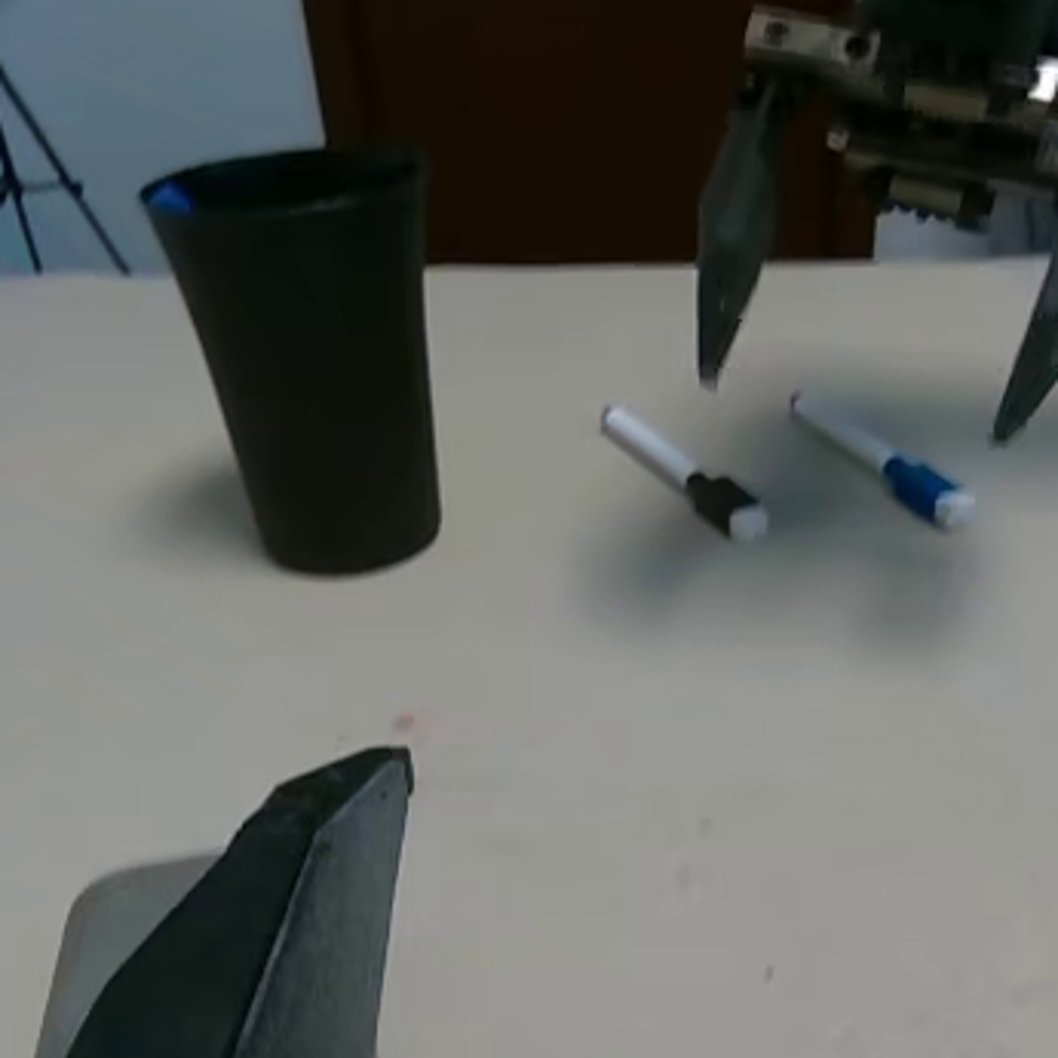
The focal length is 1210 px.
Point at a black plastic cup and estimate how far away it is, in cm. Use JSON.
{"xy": [299, 246], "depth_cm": 31.4}
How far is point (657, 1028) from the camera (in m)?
0.230
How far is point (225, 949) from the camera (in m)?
0.083
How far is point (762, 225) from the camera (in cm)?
31.4
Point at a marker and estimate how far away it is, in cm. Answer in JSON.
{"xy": [728, 507], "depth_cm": 38.8}
